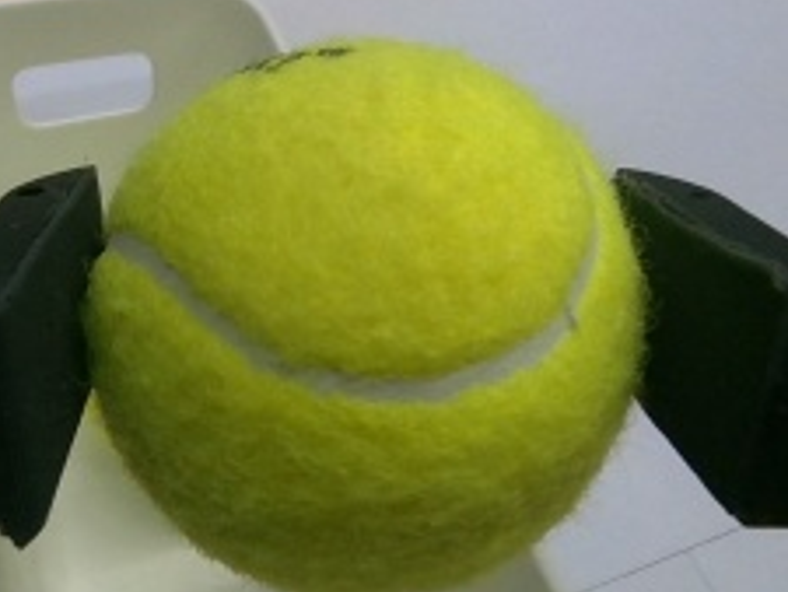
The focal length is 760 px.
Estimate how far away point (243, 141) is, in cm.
6.8
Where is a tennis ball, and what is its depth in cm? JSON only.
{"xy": [362, 313], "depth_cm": 6.2}
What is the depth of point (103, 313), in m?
0.076
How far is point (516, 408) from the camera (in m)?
0.064
